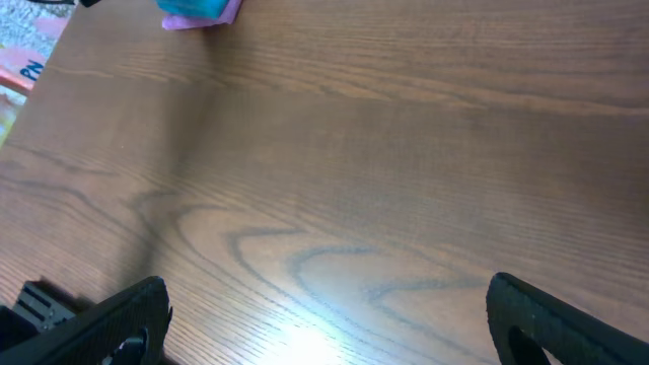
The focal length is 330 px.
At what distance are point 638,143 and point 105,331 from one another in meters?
0.401

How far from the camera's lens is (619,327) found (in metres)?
0.259

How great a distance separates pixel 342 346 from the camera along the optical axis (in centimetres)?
33.4

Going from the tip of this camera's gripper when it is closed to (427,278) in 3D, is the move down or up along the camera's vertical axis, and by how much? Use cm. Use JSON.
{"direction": "down", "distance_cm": 6.1}

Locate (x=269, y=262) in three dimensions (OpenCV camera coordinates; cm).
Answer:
(-6.2, 9.7, 39.4)

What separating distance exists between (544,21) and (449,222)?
0.245m

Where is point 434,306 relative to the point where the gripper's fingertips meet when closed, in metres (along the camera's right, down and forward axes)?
(0.108, 0.085, 0.218)

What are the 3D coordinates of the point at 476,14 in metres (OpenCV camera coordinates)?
(0.184, -0.198, 0.389)

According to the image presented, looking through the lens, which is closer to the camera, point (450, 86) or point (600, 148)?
point (600, 148)

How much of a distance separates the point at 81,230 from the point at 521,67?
67.6cm

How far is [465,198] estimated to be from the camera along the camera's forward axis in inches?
13.05

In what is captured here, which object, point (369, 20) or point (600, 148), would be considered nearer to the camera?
point (600, 148)

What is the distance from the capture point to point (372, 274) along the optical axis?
344mm

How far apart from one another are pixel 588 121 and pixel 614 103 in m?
0.026

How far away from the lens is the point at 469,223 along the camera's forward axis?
323 mm

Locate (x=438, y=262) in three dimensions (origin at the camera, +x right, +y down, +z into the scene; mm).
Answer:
(115, 80, 323)

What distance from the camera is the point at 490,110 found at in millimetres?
349

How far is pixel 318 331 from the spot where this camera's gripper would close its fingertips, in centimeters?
28.1

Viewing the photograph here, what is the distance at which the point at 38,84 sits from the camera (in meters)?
0.760

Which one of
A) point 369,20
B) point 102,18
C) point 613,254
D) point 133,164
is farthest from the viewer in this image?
point 102,18

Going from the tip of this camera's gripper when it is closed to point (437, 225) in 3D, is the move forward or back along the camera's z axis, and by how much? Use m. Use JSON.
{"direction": "forward", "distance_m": 0.239}

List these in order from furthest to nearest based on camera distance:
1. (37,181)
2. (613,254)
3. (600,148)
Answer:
(37,181) → (600,148) → (613,254)

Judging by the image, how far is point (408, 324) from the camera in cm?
31.7

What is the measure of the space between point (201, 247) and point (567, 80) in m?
0.464

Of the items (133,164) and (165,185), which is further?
(133,164)

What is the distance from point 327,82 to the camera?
1.451ft

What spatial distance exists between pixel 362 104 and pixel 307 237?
0.579 ft
